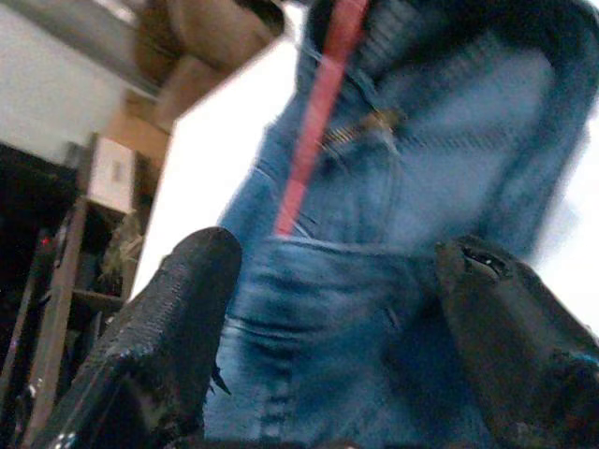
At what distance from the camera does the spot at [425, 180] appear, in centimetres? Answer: It's roughly 22.5 cm from the lens.
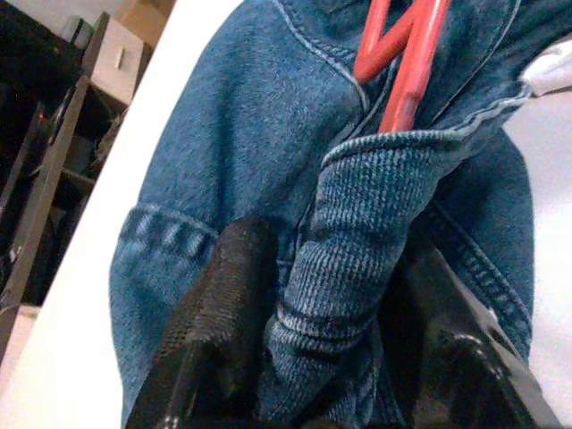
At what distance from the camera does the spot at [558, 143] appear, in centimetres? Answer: It's roughly 13.2 cm from the lens.
